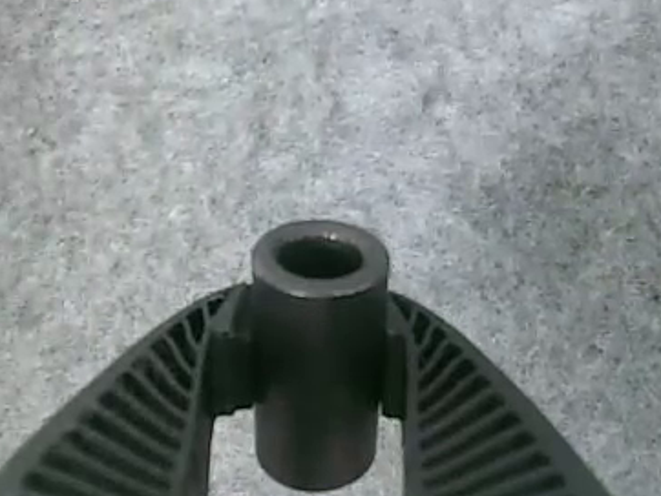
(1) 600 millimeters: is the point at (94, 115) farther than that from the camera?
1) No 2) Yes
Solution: 1)
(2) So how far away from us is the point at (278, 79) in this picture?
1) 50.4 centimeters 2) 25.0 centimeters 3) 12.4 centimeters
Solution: 2)
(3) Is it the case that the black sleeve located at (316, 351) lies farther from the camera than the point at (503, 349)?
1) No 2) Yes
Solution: 1)
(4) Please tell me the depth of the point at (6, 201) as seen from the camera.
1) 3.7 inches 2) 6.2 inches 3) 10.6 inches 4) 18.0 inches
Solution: 3)
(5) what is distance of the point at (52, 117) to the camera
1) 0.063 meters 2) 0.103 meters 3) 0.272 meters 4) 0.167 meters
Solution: 3)
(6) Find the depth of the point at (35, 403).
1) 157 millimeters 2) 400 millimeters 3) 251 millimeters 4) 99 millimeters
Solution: 3)
